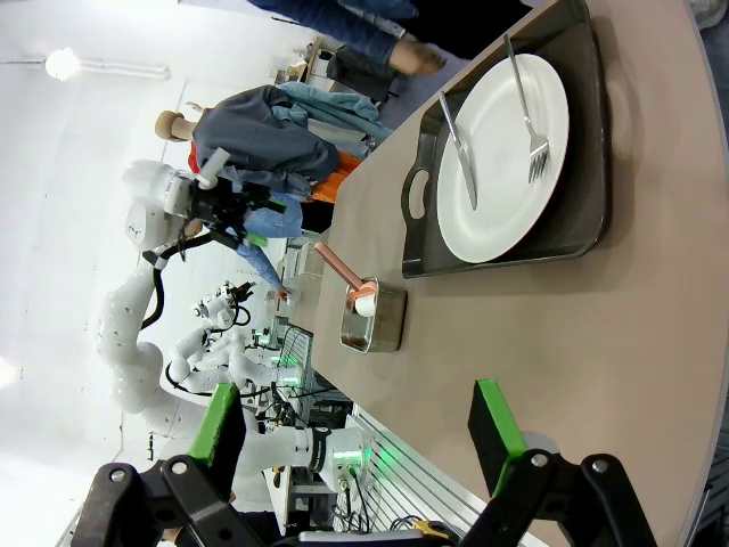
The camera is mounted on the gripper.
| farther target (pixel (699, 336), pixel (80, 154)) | Pixel (80, 154) |
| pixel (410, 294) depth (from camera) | 0.7 m |
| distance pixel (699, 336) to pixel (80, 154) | 5.2 m |
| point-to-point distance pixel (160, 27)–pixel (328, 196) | 3.5 m |
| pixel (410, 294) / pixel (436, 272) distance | 0.1 m |
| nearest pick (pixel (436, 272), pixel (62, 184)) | Pixel (436, 272) |
